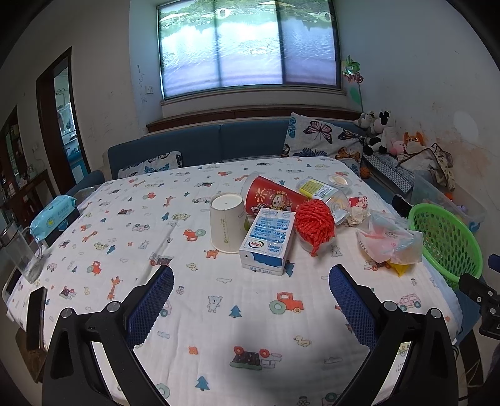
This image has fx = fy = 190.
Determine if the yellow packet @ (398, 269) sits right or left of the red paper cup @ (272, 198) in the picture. Right
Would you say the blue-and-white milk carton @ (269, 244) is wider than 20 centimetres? No
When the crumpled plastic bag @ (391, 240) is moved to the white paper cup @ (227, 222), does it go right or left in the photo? Left
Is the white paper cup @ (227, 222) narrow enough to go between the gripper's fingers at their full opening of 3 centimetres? No
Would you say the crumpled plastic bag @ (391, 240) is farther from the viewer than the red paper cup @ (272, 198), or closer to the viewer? Closer
